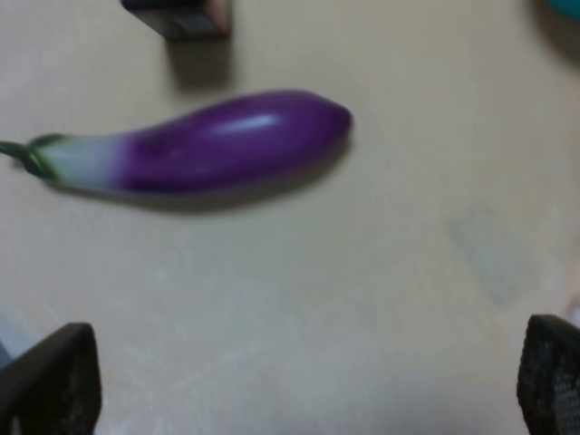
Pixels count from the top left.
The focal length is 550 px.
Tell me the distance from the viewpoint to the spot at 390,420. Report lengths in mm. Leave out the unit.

344

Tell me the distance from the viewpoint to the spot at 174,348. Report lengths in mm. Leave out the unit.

346

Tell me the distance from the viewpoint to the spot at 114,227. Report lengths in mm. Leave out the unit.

338

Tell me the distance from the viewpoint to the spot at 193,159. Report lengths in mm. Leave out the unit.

292

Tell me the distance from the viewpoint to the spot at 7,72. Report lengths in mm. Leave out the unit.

326

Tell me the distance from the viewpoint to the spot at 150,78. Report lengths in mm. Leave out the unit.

325

